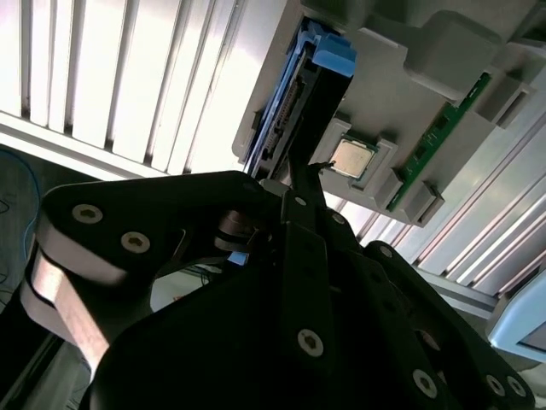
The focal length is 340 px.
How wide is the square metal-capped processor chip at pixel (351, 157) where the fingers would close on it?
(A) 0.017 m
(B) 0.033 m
B

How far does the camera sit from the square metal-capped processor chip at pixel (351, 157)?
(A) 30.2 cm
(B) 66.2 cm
A

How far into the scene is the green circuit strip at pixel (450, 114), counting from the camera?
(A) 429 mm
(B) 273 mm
B

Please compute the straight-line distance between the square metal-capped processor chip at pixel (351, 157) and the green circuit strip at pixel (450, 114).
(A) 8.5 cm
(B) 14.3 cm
A

